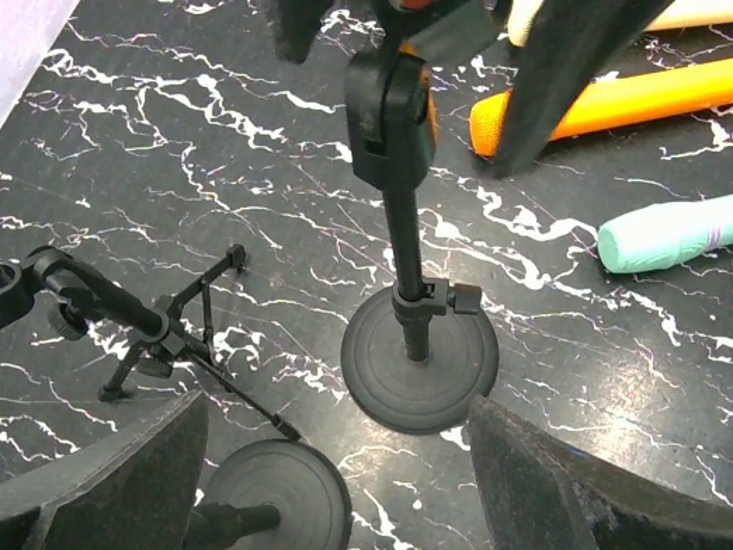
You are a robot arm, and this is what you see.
(1) Quick one, camera's view: which side of the orange microphone at pixel column 611, row 104 is farther from the gripper, left or right?
Solution: right
(2) Should the operator aim the camera further right or left to push the orange microphone at pixel column 611, row 104 out of the frame sooner?
Solution: left
